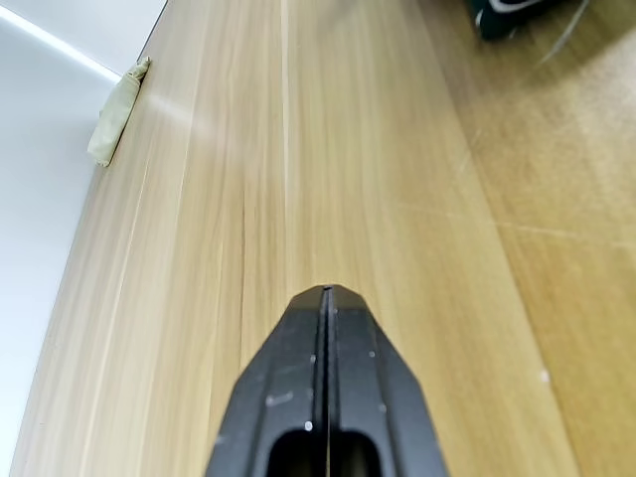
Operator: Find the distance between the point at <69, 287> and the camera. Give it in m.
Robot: The depth is 0.571 metres.
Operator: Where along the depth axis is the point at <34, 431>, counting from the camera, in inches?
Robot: The depth is 18.8 inches.
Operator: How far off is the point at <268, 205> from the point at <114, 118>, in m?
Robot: roughly 0.612 metres
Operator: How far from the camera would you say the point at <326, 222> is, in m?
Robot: It's about 0.156 metres away.
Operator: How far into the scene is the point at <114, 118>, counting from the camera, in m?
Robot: About 0.604 metres from the camera.
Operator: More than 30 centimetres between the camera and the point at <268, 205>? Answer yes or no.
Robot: No
